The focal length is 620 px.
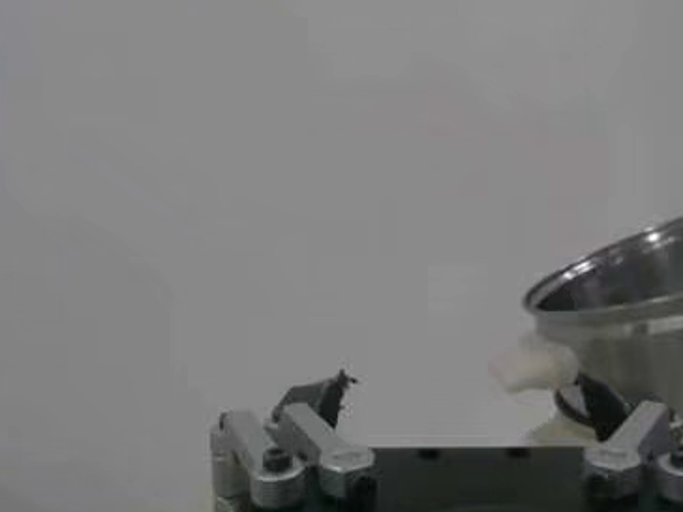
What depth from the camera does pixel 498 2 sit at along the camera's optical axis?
0.697m

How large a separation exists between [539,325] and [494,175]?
1.252ft

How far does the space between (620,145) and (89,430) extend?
0.677 m

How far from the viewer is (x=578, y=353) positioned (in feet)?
1.058

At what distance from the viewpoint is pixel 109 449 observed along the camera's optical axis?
0.690 m

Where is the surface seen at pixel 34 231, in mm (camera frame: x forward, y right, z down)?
(673, -307, -25)

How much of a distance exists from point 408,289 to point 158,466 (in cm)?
32.7

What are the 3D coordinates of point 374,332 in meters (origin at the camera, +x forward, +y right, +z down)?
(0.705, 0.039, 0.087)

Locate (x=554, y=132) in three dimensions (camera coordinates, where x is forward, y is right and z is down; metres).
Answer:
(0.706, 0.254, -0.148)

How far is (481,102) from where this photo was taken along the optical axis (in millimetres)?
701

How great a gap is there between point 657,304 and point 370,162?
0.449 m

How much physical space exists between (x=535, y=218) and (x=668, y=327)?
17.40 inches

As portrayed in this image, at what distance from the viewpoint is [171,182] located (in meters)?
0.679

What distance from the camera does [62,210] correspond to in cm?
67.4

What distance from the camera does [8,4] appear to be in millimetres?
658

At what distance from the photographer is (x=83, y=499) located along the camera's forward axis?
27.27 inches

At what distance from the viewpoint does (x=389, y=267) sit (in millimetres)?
701

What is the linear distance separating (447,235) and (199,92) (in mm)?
310
